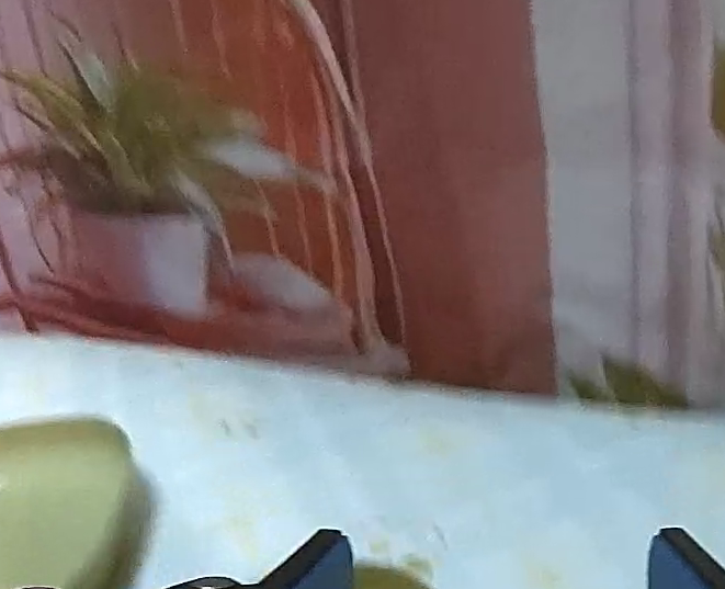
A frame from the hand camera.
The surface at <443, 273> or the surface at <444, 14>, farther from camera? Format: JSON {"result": "surface at <443, 273>"}
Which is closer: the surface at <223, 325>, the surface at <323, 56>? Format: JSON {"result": "surface at <323, 56>"}
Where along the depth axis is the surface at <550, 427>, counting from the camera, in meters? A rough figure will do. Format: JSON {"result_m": 0.42}
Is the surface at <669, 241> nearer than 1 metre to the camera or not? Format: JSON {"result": true}
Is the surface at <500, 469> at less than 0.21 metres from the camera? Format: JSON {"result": false}
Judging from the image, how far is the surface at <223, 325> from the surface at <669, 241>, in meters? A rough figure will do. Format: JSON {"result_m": 0.36}
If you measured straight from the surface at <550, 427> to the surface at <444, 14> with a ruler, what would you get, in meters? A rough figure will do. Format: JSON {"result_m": 0.23}
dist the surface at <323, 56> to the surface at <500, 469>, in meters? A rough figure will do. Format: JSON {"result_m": 0.26}
